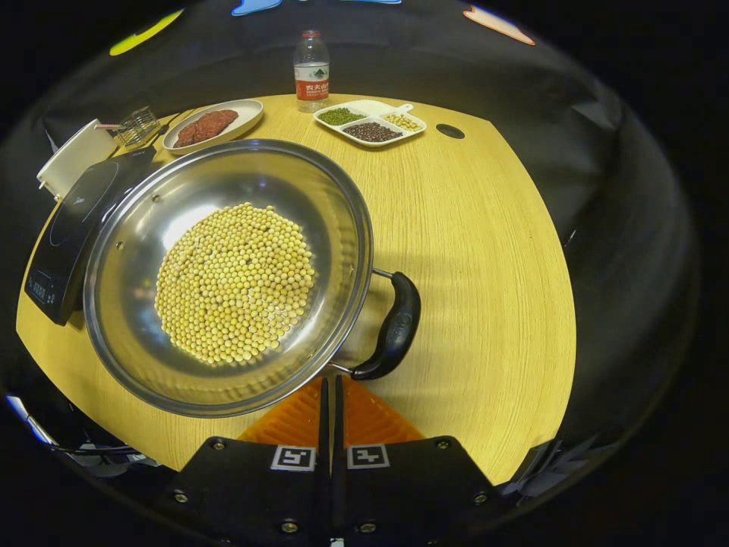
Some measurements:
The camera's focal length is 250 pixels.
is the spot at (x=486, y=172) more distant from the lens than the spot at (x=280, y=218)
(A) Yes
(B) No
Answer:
(A) Yes
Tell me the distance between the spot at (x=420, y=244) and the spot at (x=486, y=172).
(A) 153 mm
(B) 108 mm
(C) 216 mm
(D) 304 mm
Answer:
(C) 216 mm
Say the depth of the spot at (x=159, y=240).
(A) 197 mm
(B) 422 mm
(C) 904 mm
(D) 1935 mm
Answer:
(A) 197 mm
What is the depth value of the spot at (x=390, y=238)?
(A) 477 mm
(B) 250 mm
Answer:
(B) 250 mm
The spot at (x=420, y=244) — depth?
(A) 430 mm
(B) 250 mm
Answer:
(B) 250 mm
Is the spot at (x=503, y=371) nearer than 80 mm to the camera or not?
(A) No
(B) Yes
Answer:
(A) No
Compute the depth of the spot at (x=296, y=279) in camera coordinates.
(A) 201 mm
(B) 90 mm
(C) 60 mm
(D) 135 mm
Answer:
(A) 201 mm
